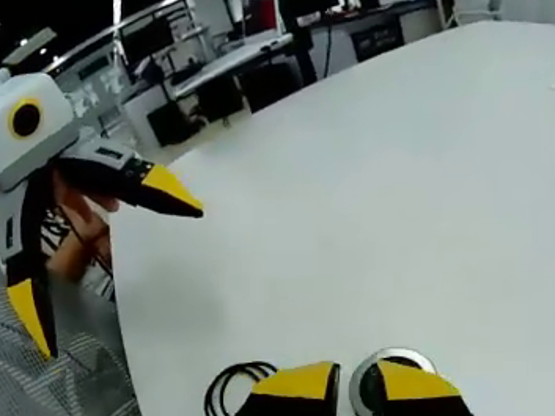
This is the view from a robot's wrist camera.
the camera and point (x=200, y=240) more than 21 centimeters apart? Yes.
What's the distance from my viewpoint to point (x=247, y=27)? Roughly 76.2 centimeters.
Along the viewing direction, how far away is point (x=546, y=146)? Roughly 22.9 centimeters.
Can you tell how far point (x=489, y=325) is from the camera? Roughly 14.4 centimeters.
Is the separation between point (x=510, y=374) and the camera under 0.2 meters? Yes.
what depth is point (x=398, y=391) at Roughly 7.7 centimeters.
